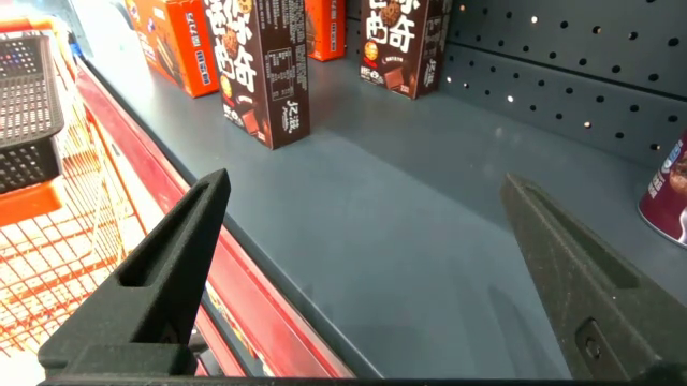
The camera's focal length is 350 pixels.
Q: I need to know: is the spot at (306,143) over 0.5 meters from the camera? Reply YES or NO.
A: NO
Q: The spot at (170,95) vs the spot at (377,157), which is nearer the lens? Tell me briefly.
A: Going with the spot at (377,157).
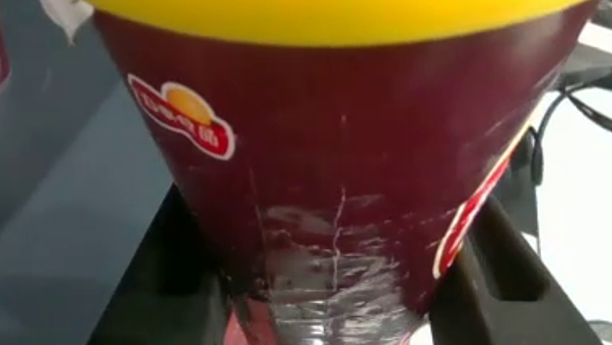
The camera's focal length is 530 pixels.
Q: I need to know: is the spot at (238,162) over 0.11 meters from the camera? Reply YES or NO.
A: NO
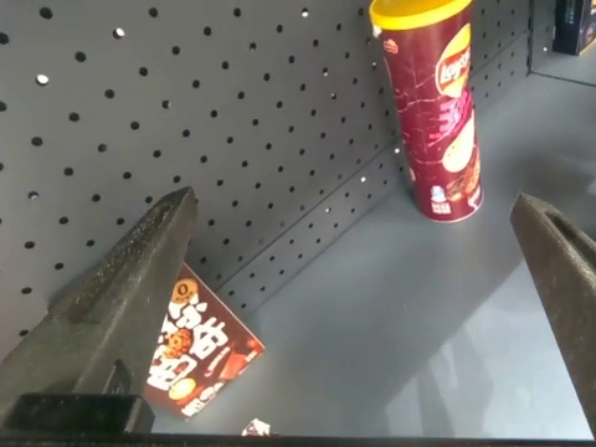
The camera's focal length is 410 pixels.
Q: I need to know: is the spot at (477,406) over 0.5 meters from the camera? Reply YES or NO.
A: NO
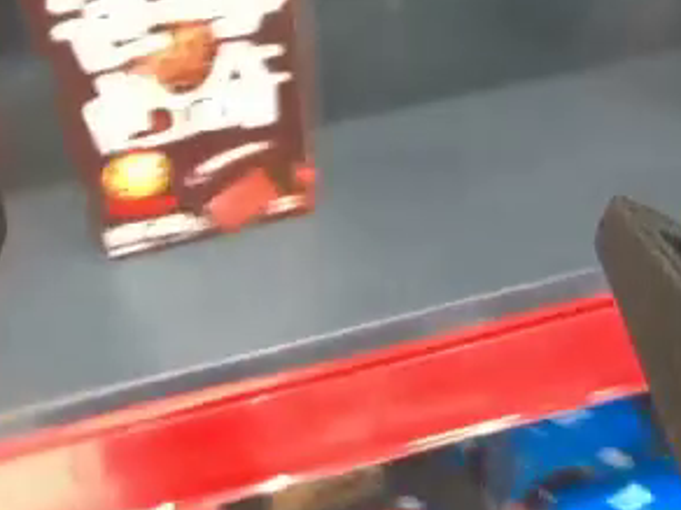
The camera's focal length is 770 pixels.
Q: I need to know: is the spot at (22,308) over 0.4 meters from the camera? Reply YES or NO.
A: NO
